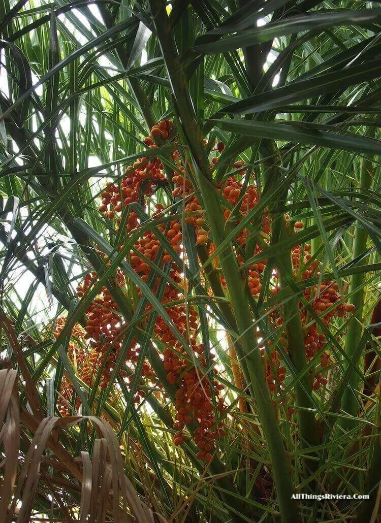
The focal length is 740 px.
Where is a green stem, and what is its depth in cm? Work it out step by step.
Location: (292, 324)
Edge pixels: (265, 140), (310, 486)
Size in pixels = √((310 − 265)² + (486 − 140)²) = 349 px
Actual size ≈ 70.7 cm
Distance from the camera = focal length × actual size ÷ size in pixels = 740 × 70.7 ÷ 349 = 149.9 cm
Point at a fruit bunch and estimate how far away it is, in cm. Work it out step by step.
Location: (184, 316)
Edge pixels: (153, 127), (210, 457)
Size in pixels = √((210 − 153)² + (457 − 127)²) = 335 px
Actual size ≈ 67.2 cm
Distance from the camera = focal length × actual size ÷ size in pixels = 740 × 67.2 ÷ 335 = 148.4 cm
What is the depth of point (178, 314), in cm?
151.6
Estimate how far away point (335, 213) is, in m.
1.368
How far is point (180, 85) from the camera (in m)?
1.182
